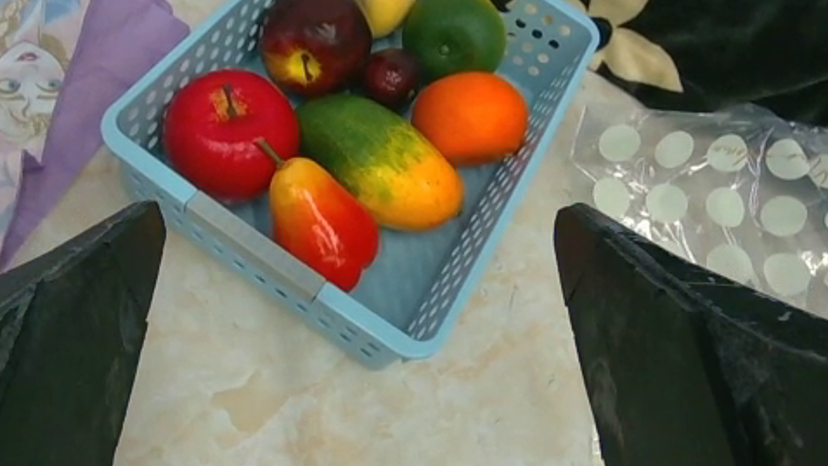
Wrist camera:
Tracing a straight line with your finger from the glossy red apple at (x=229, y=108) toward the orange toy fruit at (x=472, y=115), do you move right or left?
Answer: right
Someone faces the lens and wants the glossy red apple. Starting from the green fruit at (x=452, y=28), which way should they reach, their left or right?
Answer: right
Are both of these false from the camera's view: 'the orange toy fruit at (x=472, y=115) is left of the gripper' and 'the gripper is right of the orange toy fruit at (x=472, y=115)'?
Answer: yes
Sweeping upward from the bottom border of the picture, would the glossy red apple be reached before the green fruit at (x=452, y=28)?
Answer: yes
